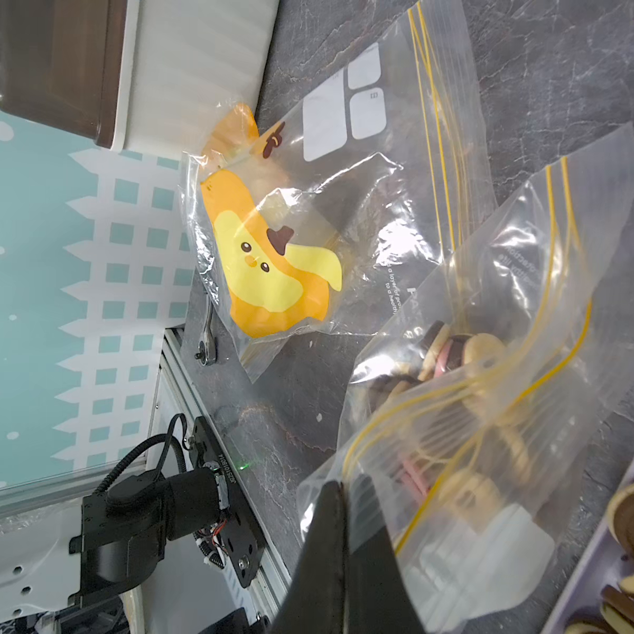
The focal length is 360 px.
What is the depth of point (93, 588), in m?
0.309
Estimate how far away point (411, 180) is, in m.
0.191
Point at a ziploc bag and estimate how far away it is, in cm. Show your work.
Pixel: (327, 218)
Edge pixels: (297, 104), (419, 284)
Apparent span = √((419 − 297)² + (284 − 104)²) = 217 px
Actual span ≈ 12.7 cm
Depth = focal length × actual span / apparent span = 360 × 12.7 / 217 = 21.1 cm
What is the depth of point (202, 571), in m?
0.491
